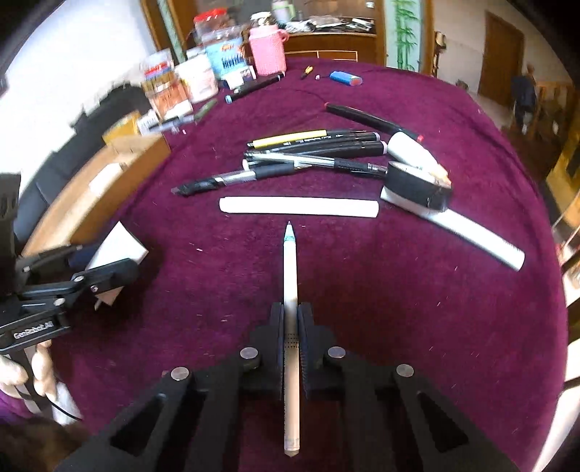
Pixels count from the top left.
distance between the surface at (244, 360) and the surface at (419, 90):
541 millimeters
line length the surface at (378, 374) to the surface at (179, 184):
254 millimeters
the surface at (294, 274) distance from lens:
134 millimeters
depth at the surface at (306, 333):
86 millimeters
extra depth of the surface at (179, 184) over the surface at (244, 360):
156 millimeters
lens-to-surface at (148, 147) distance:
231 millimeters
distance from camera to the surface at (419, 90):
318 millimeters
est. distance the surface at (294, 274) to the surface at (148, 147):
259 millimeters
